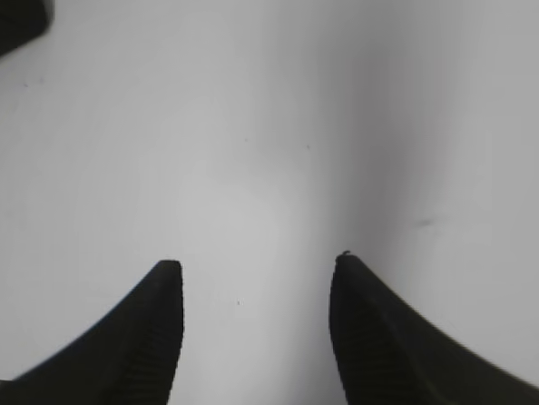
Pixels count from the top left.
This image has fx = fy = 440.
### how far in front of the tool tip is the bag located at (x=1, y=22), along the approach
In cm, please.
16.6 cm

### Is the bag located at (x=1, y=22) positioned to the left or right of the gripper in this frame?
Left

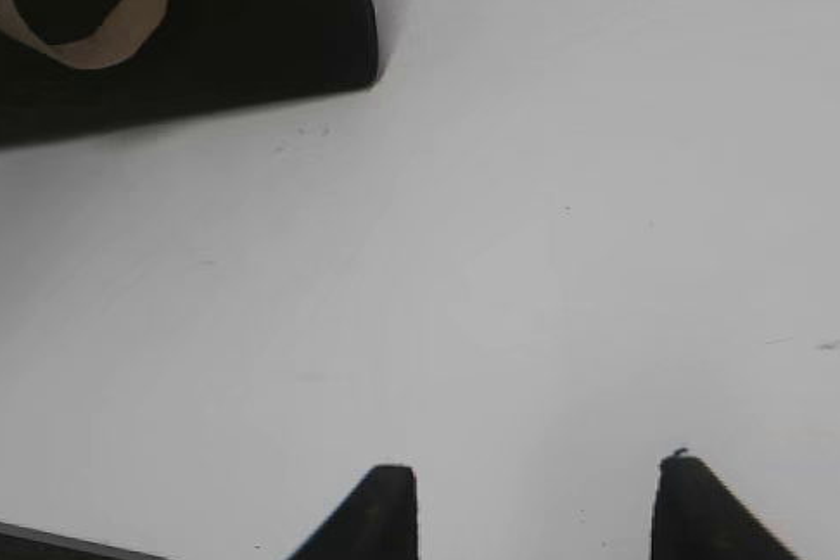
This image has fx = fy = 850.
### how far in front of the tool tip is the tan strap located at (x=106, y=50), along the approach
In cm, please.
33.0 cm

### Is the tan strap located at (x=106, y=50) positioned to the left or right of the gripper in this frame?
Left

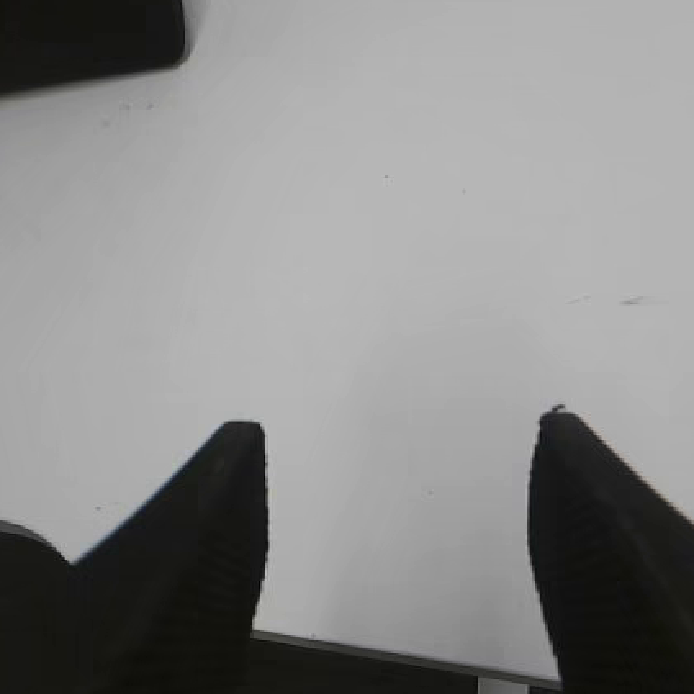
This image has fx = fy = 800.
### how far in front of the tool tip is the bag located at (x=33, y=20), along the approach
In cm, please.
33.9 cm

### Is the bag located at (x=33, y=20) positioned to the left or right of the gripper in this frame?
Left

